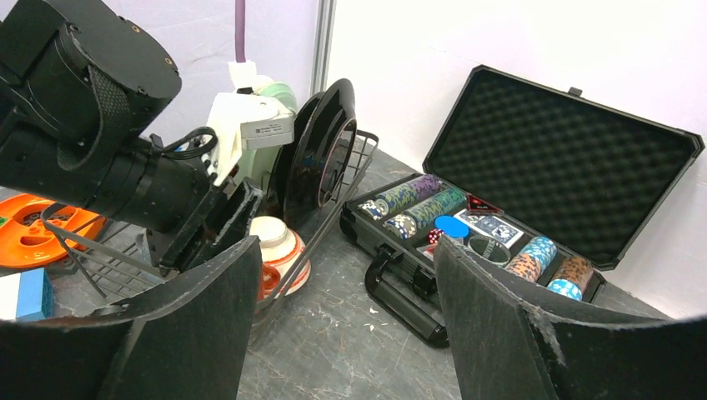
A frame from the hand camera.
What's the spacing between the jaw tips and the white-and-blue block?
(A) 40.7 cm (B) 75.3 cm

A

